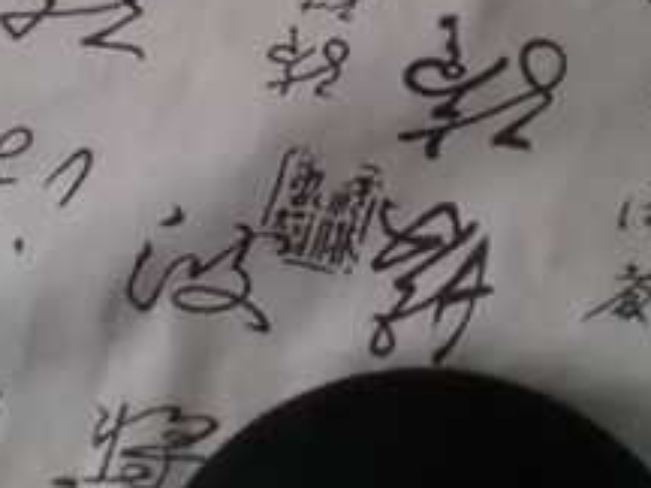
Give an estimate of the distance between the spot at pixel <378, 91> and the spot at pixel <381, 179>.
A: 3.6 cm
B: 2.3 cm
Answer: B
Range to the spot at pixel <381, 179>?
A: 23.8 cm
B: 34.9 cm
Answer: B
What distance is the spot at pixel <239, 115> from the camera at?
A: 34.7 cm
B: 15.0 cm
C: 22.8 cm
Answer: A
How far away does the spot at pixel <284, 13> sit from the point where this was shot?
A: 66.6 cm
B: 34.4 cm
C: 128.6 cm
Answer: B
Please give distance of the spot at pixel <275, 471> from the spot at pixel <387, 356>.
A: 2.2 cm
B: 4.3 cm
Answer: B
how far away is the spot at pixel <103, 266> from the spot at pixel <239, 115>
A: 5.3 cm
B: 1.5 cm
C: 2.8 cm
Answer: A
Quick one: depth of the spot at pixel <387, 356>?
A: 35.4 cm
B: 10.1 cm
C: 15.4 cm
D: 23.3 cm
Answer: A
